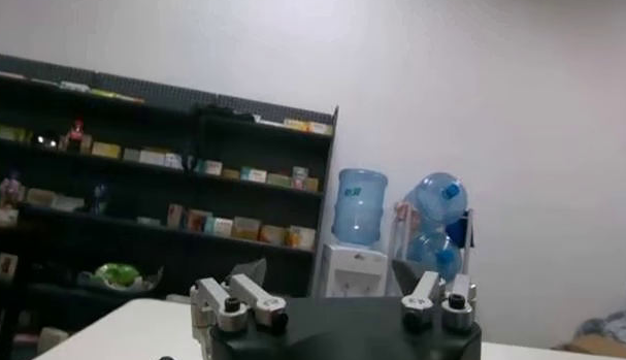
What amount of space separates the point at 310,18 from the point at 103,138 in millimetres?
1445

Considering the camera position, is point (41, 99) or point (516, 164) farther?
point (516, 164)

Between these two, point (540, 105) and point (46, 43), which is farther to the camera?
point (540, 105)

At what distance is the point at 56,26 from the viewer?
6.665 ft

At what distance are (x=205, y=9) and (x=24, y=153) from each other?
1.338m

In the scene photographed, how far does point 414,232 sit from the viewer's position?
1811 mm

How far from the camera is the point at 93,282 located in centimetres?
165.2

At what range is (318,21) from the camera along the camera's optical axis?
2.170 meters

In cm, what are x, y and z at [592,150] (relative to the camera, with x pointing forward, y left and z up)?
(224.0, -186.1, 19.9)

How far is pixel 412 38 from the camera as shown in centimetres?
221.0

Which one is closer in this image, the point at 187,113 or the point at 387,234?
the point at 187,113

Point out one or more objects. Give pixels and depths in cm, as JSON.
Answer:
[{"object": "shelves", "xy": [139, 200], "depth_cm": 196.2}]

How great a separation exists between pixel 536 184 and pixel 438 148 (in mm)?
694

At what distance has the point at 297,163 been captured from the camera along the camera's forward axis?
2.048 meters

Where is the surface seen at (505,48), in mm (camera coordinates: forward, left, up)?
(2258, -1282, 869)

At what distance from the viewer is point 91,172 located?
1.952 metres

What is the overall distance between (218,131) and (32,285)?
1.185 meters

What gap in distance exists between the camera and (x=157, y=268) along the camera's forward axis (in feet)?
6.254
